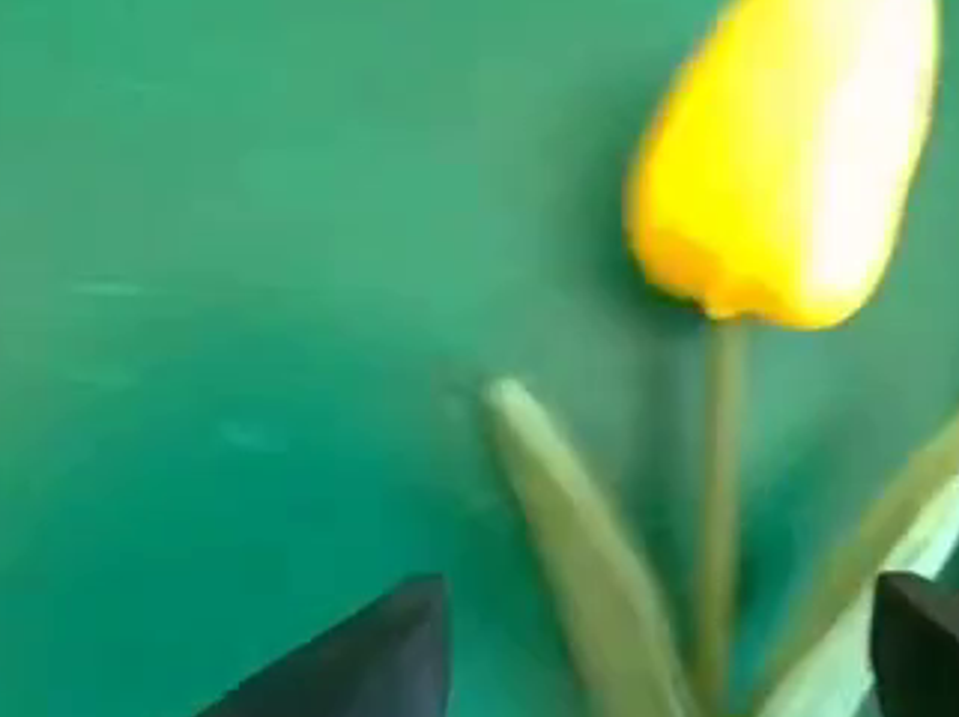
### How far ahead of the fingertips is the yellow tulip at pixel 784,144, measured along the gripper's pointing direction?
Approx. 27 millimetres.

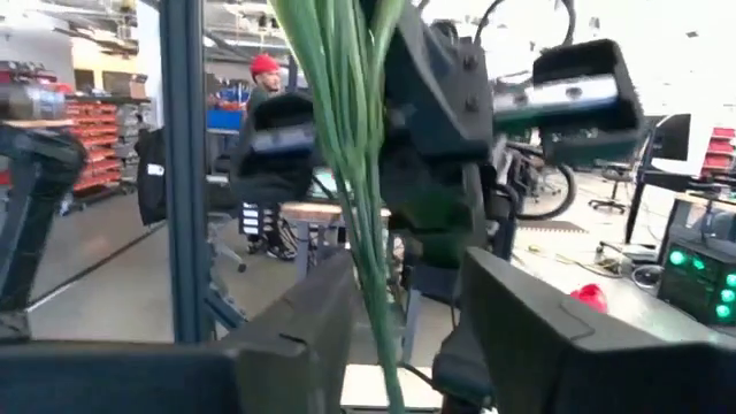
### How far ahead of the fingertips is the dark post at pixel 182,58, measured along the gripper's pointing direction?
Approx. 317 millimetres.

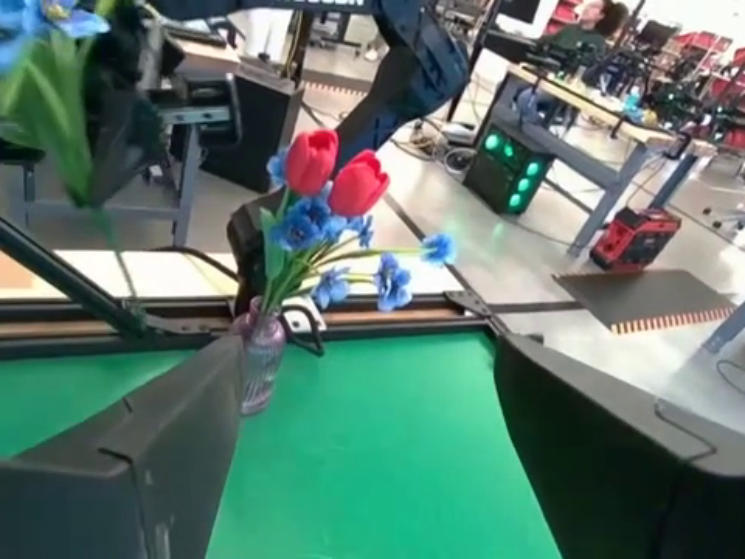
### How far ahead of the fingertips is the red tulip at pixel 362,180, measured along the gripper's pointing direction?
Approx. 232 millimetres.

